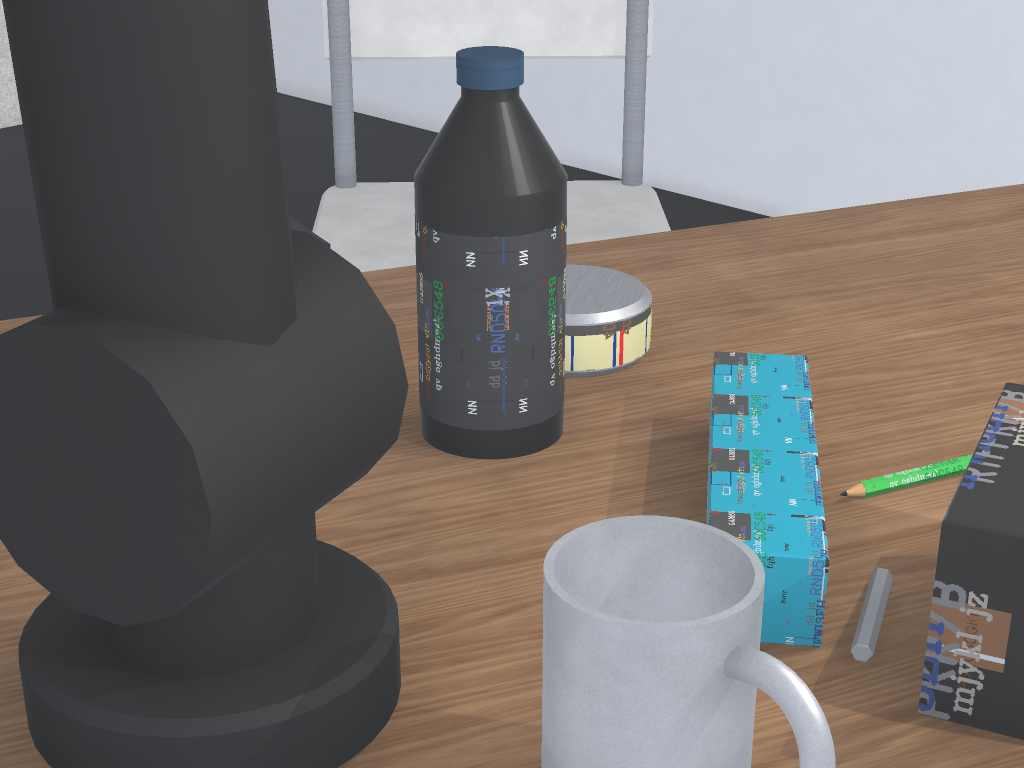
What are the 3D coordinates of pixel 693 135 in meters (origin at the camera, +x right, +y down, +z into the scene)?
(0.410, -0.561, 3.553)

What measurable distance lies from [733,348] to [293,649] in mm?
401

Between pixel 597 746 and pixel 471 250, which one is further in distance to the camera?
pixel 471 250

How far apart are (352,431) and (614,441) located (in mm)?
262

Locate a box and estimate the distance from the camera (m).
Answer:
[771,485], 0.629 m

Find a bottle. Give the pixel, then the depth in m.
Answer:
(491,270), 0.699 m

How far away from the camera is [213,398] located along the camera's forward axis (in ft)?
1.51

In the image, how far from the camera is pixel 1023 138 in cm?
300.8

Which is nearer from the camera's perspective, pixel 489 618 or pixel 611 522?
pixel 611 522

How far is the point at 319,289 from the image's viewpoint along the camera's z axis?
51.3 centimetres

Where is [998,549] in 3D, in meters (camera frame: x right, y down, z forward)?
(0.160, 0.054, 0.517)

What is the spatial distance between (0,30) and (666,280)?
3.54 metres

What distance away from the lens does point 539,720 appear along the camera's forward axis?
550mm

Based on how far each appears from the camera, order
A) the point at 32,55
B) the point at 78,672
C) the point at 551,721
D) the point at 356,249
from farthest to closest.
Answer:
the point at 356,249 > the point at 78,672 > the point at 551,721 > the point at 32,55

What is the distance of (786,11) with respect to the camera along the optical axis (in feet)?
10.79

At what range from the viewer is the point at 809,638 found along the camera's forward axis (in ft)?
1.94

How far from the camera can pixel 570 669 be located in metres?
0.46

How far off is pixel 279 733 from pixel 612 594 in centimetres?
11.5

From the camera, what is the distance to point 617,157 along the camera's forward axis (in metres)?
3.73
